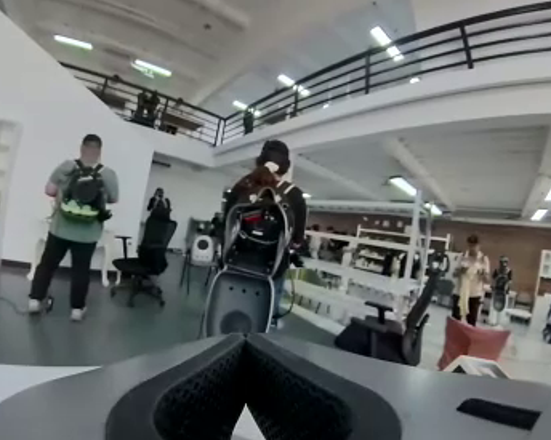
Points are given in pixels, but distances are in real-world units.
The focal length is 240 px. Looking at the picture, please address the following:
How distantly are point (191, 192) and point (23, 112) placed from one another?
4.097m

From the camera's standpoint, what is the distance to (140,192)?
3.150 meters

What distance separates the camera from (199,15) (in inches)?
185.32

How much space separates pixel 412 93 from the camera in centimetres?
229.4

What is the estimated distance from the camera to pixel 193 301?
292.1 cm

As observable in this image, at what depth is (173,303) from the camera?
268.6 centimetres

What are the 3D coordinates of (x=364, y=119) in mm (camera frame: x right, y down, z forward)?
(1091, -1204, 2770)

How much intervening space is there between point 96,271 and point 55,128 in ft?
6.840

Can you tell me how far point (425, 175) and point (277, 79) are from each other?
17.466 ft

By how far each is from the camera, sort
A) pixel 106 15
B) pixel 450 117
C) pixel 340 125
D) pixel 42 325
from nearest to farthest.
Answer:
pixel 42 325 → pixel 450 117 → pixel 340 125 → pixel 106 15

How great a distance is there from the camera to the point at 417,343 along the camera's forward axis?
1.459m

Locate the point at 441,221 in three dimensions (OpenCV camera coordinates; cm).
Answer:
(485.8, 5.5, 656.7)

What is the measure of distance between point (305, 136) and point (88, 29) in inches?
276.57

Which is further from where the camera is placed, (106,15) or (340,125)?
(106,15)

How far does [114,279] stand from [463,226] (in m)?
8.214

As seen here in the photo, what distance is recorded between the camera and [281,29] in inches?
170.25

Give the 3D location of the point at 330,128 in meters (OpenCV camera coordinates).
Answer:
(0.751, -1.206, 3.116)

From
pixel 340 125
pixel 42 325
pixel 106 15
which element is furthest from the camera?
pixel 106 15

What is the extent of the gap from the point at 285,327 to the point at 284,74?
7.009 meters

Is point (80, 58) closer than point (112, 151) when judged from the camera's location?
No

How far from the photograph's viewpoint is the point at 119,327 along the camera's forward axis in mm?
1808

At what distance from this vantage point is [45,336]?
1.262m
